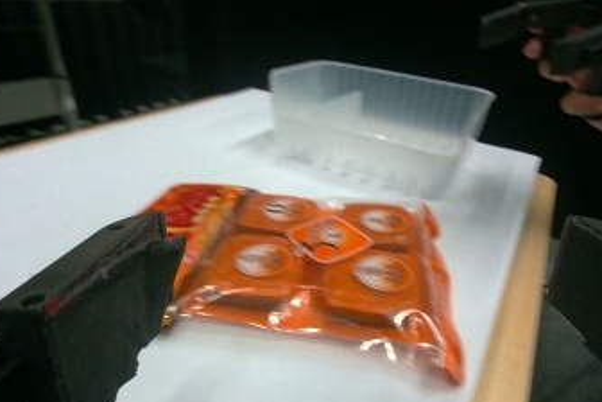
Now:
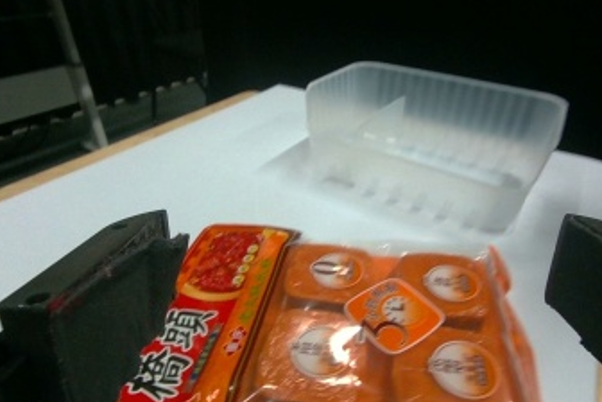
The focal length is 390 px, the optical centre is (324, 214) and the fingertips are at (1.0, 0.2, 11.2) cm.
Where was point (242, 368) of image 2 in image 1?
[194, 273]
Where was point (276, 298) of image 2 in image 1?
[230, 229]
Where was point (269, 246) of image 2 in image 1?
[228, 198]
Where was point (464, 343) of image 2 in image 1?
[387, 257]
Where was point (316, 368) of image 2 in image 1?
[258, 271]
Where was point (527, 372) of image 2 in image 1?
[439, 283]
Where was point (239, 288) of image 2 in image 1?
[198, 224]
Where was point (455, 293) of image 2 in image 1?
[386, 228]
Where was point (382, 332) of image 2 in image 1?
[318, 250]
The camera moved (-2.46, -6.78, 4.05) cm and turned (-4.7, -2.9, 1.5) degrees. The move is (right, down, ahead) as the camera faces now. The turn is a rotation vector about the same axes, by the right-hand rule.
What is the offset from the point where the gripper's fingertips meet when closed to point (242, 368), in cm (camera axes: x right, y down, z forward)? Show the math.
Same point in image 1: (194, 273)
Lens distortion: small
With the camera's turn undone = (194, 273) rotated by (4.7, 2.9, -1.5) degrees = (218, 243)
Shift in y = 243 - 368 = -125 px
Pixels from centre = 243 - 214 = 29 px
Depth = (focal length * move down - pixels from centre * move ahead) / shift = (390 * (-6.78) - 29 * 4.05) / (-125) = (-2644.2 - 117.45) / (-125) = -2761.65 / (-125) = 22.1 cm
Right of the camera = (x - centre x) * depth / focal length = (242 - 324) * 22.1 / 390 = -4.6 cm
Down from the camera = (y - centre y) * depth / focal length = (368 - 214) * 22.1 / 390 = 8.7 cm
Offset = (right, down, depth) - fingertips = (-4.6, 8.7, 22.1) - (1.0, 0.2, 11.2) = (-5.6, 8.5, 10.9) cm
Would closing now pinch that exact spot? no
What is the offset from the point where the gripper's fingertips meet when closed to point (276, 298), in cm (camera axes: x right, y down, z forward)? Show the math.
Same point in image 1: (230, 229)
Lens distortion: small
With the camera's turn undone = (230, 229) rotated by (4.7, 2.9, -1.5) degrees = (251, 199)
Shift in y = 199 - 298 = -99 px
Pixels from centre = 199 - 214 = -15 px
Depth = (focal length * move down - pixels from centre * move ahead) / shift = (390 * (-6.78) - (-15) * 4.05) / (-99) = (-2644.2 - (-60.75)) / (-99) = -2583.45 / (-99) = 26.1 cm
Right of the camera = (x - centre x) * depth / focal length = (276 - 324) * 26.1 / 390 = -3.2 cm
Down from the camera = (y - centre y) * depth / focal length = (298 - 214) * 26.1 / 390 = 5.6 cm
Offset = (right, down, depth) - fingertips = (-3.2, 5.6, 26.1) - (1.0, 0.2, 11.2) = (-4.2, 5.4, 14.9) cm
Would closing now pinch that exact spot? no
